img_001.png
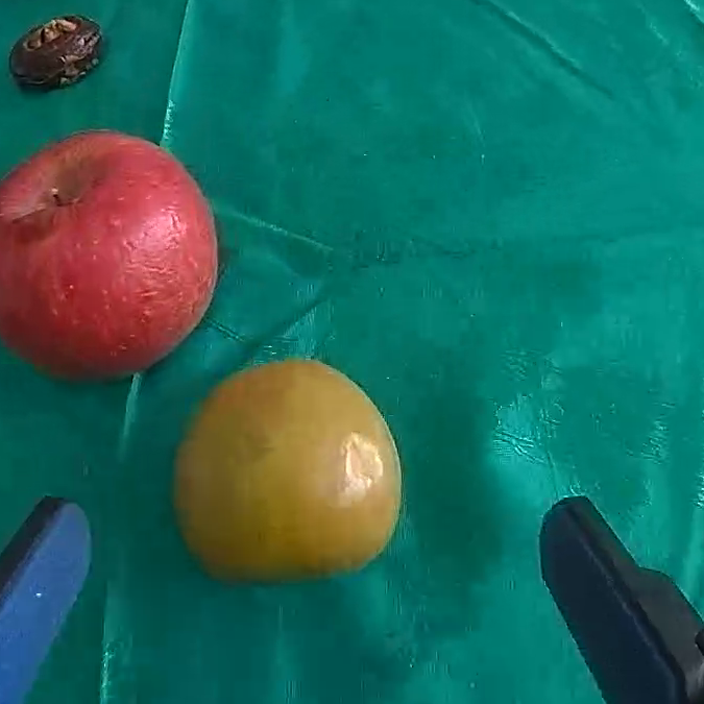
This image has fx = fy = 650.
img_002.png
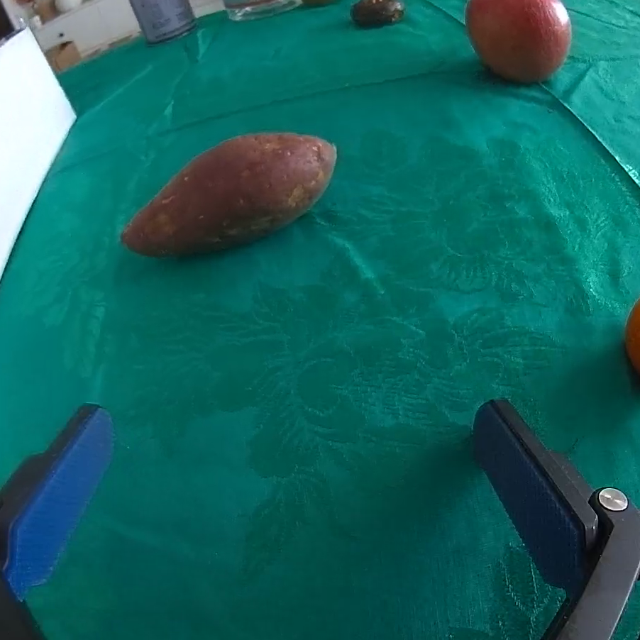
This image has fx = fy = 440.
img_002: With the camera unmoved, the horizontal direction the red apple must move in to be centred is left.
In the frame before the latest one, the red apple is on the left.
